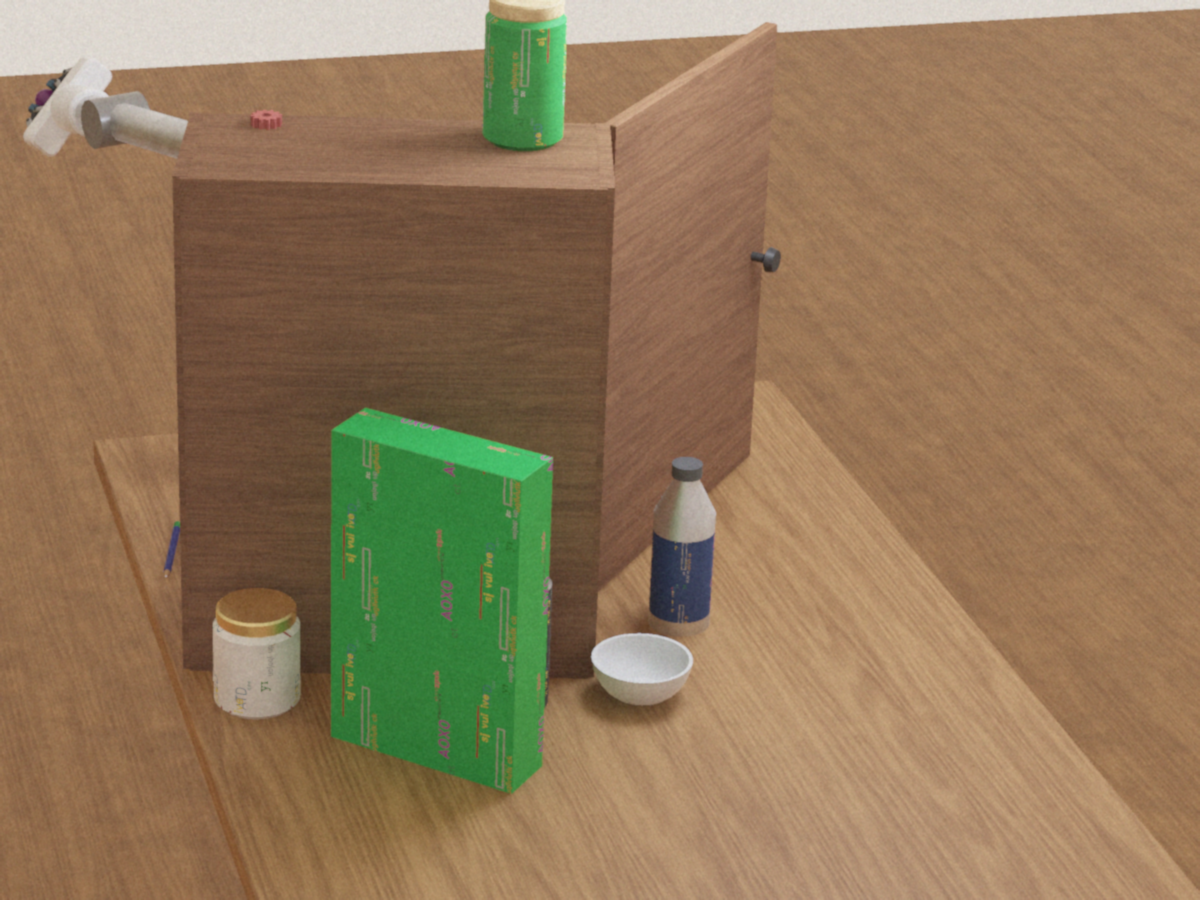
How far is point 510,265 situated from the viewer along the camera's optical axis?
2.822 m

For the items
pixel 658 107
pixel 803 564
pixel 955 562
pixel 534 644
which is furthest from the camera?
pixel 955 562

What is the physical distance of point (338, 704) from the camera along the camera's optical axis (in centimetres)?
287.0

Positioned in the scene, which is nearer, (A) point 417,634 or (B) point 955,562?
(A) point 417,634

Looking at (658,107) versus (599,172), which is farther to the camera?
(658,107)

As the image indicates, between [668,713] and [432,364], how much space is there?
0.403 metres

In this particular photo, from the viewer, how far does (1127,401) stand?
19.502ft

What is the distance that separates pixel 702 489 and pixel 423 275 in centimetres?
39.6

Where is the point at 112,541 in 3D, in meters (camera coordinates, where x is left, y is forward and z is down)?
(0.820, 5.261, 0.154)

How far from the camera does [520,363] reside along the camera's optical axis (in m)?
2.863

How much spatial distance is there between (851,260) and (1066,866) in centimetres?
388.6

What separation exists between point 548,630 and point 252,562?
11.32 inches

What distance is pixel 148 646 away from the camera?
4.940 meters

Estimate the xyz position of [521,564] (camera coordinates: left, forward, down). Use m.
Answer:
(0.068, 2.716, 0.099)

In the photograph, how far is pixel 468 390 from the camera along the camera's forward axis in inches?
113.14

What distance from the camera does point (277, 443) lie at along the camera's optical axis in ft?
9.487

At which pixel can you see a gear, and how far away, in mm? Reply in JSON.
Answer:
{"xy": [266, 119], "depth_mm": 2899}

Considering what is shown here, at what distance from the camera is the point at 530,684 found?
2.791 meters
